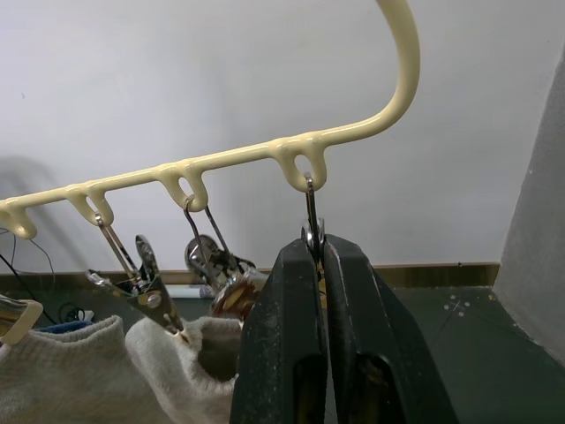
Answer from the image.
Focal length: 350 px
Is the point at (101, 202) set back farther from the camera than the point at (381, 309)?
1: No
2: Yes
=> 2
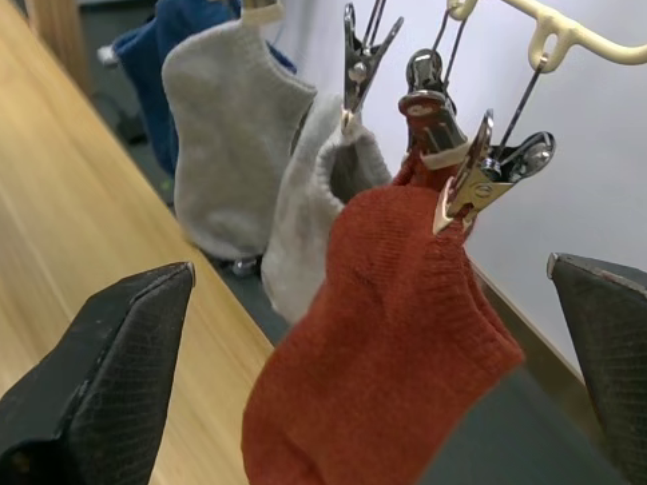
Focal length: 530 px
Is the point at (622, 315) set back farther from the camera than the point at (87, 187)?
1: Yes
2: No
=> 2
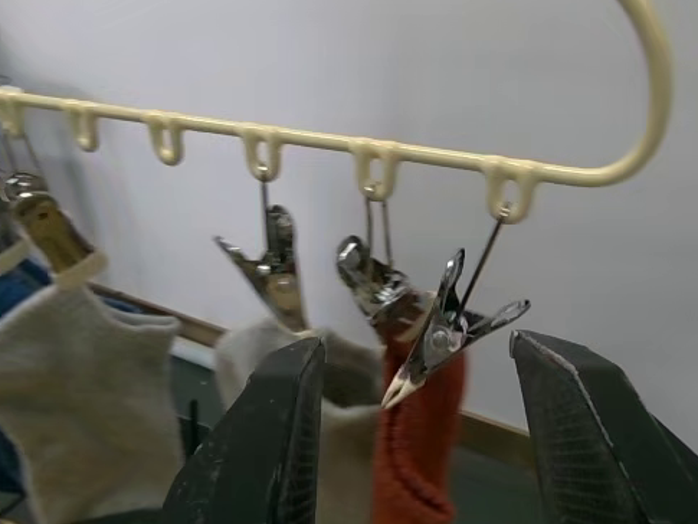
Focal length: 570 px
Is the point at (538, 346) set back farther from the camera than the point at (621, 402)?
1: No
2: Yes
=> 2
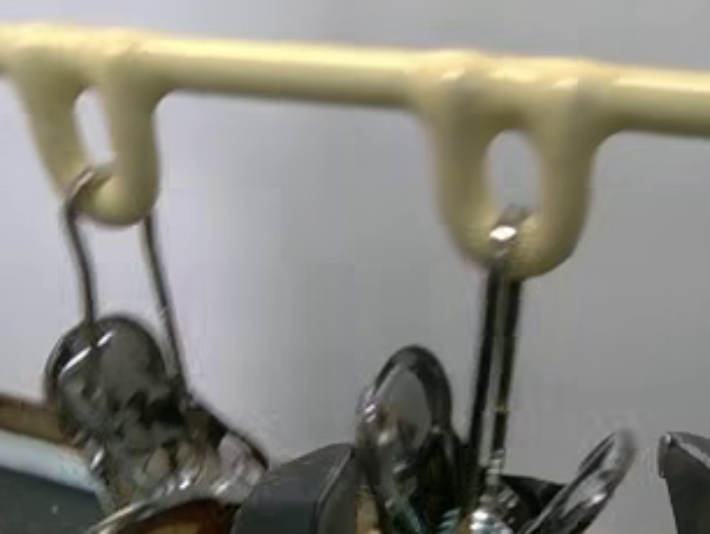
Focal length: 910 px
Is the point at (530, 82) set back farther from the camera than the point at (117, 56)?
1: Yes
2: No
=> 2
